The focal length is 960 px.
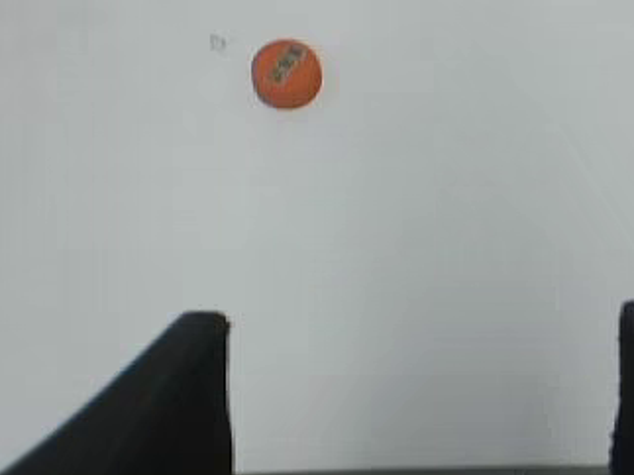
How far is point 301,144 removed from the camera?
1.323 ft

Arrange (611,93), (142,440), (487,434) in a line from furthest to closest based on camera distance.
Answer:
1. (611,93)
2. (487,434)
3. (142,440)

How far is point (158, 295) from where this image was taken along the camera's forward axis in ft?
1.237

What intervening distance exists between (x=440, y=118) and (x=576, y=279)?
0.296 ft

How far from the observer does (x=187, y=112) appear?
1.350 ft

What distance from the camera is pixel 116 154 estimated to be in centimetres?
40.4

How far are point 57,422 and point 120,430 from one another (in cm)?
28.0

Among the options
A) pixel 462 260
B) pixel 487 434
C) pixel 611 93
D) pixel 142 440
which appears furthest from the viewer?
pixel 611 93

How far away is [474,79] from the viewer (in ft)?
1.357

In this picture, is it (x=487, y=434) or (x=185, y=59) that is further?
(x=185, y=59)

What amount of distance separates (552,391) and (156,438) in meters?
0.283

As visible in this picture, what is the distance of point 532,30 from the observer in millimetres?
424

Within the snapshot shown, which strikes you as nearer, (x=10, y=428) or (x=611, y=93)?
(x=10, y=428)

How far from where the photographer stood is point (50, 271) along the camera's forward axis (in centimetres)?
38.3

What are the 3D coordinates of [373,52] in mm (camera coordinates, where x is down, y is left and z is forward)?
(-82, -25, 421)

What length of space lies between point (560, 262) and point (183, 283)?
14.7 cm

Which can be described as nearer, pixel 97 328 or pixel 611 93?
pixel 97 328

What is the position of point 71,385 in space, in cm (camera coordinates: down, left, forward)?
(5.2, 8.6, 36.4)

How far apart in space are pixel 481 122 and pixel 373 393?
0.126 m

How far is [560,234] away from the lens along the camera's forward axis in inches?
14.99

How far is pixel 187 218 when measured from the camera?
1.280ft

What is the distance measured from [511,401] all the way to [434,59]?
0.155 metres

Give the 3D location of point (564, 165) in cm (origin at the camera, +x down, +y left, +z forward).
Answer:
(-3.0, -10.3, 39.4)
